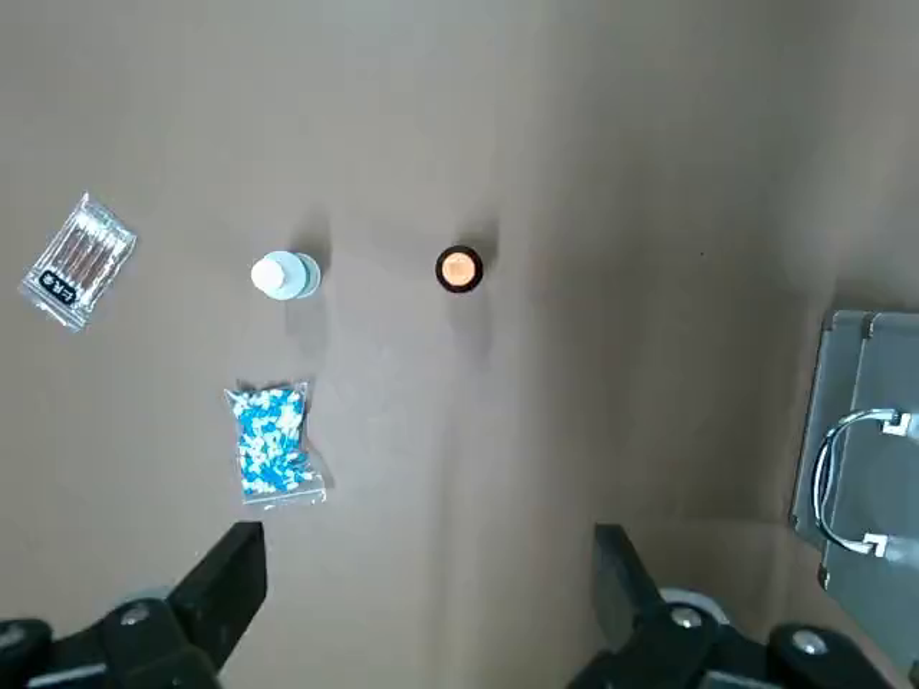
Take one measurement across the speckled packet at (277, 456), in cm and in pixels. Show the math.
True size ≈ 13.0 cm
Opposite edges: (267, 387), (285, 501)
Size in pixels = sqrt((285 - 267)^2 + (501 - 387)^2) = 115 px
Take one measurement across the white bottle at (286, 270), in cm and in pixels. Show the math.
True size ≈ 4.4 cm
Opposite edges: (286, 251), (286, 299)
Size in pixels = 299 - 251 = 48 px
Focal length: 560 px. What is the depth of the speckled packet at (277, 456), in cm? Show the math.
Depth = focal length * true size / size in pixels = 560 * 13.0 / 115 = 63.3 cm
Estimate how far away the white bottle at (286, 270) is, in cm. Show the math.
Depth = focal length * true size / size in pixels = 560 * 4.4 / 48 = 51.3 cm
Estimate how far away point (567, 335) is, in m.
0.596
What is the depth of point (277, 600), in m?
0.638
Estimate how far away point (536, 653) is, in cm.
63.9
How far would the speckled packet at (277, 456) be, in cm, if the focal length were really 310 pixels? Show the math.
Depth = focal length * true size / size in pixels = 310 * 13.0 / 115 = 35.0 cm
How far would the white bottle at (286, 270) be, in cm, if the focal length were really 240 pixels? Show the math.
Depth = focal length * true size / size in pixels = 240 * 4.4 / 48 = 22.0 cm
